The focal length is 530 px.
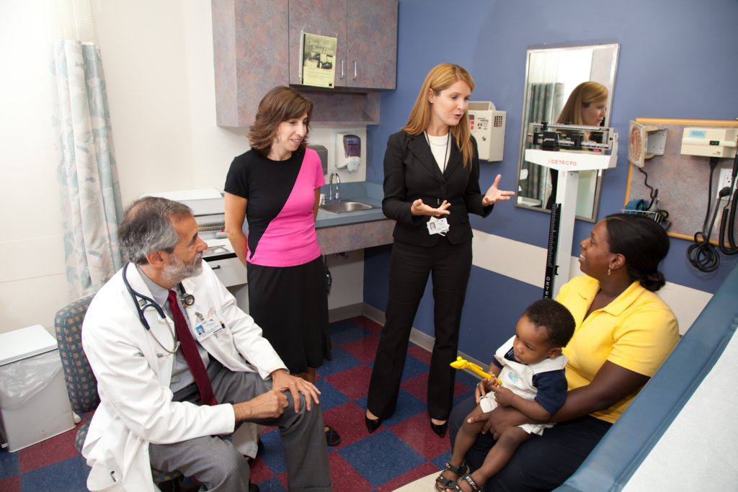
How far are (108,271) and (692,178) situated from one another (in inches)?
112

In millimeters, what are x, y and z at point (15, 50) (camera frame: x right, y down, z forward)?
(-1739, -961, 2590)

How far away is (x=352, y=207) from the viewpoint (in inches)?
149

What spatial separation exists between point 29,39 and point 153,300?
1.86 m

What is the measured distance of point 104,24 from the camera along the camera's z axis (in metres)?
2.81

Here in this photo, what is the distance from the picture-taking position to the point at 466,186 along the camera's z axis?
2.44 metres

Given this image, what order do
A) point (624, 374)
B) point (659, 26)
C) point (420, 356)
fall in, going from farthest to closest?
point (420, 356) → point (659, 26) → point (624, 374)

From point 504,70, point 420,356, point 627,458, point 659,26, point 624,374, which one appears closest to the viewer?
point 627,458

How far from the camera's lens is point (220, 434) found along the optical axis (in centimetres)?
169

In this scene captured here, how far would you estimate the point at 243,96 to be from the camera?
9.78 feet

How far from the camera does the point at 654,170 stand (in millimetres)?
2277

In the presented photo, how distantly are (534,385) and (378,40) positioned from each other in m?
2.55

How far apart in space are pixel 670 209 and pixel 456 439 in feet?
4.45

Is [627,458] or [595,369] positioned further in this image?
[595,369]

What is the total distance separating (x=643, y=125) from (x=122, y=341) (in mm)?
2124

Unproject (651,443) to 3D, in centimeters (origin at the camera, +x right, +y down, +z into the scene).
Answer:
(49, 34, 91)

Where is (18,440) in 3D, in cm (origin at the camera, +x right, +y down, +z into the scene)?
(-165, 91, 247)

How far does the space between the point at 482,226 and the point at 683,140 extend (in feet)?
4.01

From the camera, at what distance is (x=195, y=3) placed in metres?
3.06

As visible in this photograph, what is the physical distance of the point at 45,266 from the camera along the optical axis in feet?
9.43

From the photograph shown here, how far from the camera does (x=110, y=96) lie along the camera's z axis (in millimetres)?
2896

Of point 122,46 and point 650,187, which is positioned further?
point 122,46

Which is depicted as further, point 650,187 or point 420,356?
point 420,356
